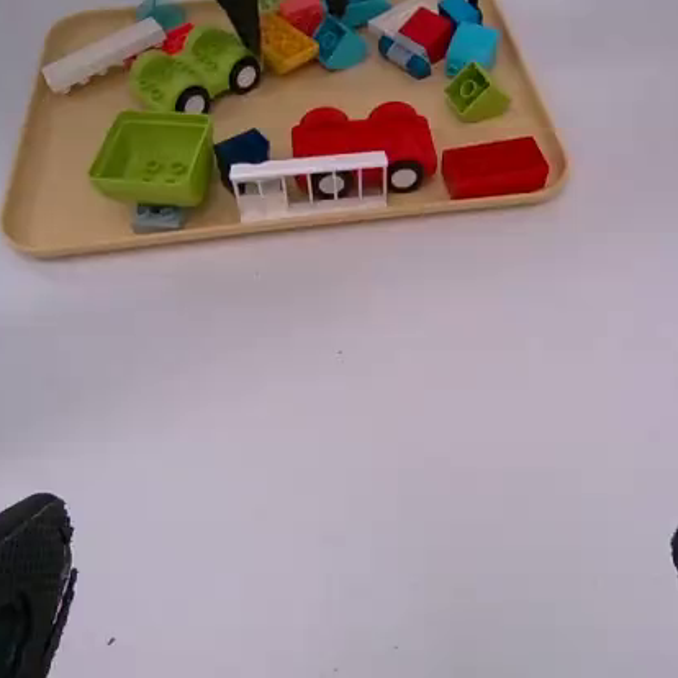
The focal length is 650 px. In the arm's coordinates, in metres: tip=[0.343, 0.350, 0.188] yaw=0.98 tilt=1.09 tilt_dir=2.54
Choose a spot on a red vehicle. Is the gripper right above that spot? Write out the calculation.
Red vehicle: pixel (364, 136)
Spot straight below the gripper: below the image
Error right in the image ≈ -0.006 m
Error up in the image ≈ 0.311 m
Image right, in the arm's axes = (cos(yaw), sin(yaw)) = (cos(0.98), sin(0.98)) = (0.557, 0.830)
Image up, in the arm's axes = (-sin(yaw), cos(yaw)) = (-0.830, 0.557)
Move = error right × image right + error up × image up = -0.006 × (0.557, 0.830) + 0.311 × (-0.830, 0.557) = (-0.261, 0.168) m
Goal = tip + move = (0.343, 0.350) + (-0.261, 0.168) = (0.082, 0.518) m
Length of the move = √((-0.261)² + 0.168²) = 0.310 m
Lined up (within 0.02 m)? 0.310 ≥ 0.02, so no
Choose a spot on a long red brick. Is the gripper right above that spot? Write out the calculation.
Long red brick: pixel (495, 167)
Spot straight below the gripper: below the image
Error right in the image ≈ 0.079 m
Error up in the image ≈ 0.289 m
Image right, in the arm's axes = (cos(yaw), sin(yaw)) = (cos(0.98), sin(0.98)) = (0.557, 0.830)
Image up, in the arm's axes = (-sin(yaw), cos(yaw)) = (-0.830, 0.557)
Move = error right × image right + error up × image up = 0.079 × (0.557, 0.830) + 0.289 × (-0.830, 0.557) = (-0.196, 0.227) m
Goal = tip + move = (0.343, 0.350) + (-0.196, 0.227) = (0.147, 0.577) m
Length of the move = √((-0.196)² + 0.227²) = 0.300 m
Lined up (within 0.02 m)? 0.300 ≥ 0.02, so no
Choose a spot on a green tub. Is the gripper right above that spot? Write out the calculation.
Green tub: pixel (154, 156)
Spot straight below the gripper: below the image
Error right in the image ≈ -0.145 m
Error up in the image ≈ 0.297 m
Image right, in the arm's axes = (cos(yaw), sin(yaw)) = (cos(0.98), sin(0.98)) = (0.557, 0.830)
Image up, in the arm's axes = (-sin(yaw), cos(yaw)) = (-0.830, 0.557)
Move = error right × image right + error up × image up = -0.145 × (0.557, 0.830) + 0.297 × (-0.830, 0.557) = (-0.327, 0.045) m
Goal = tip + move = (0.343, 0.350) + (-0.327, 0.045) = (0.016, 0.395) m
Length of the move = √((-0.327)² + 0.045²) = 0.330 m
Lined up (within 0.02 m)? 0.330 ≥ 0.02, so no
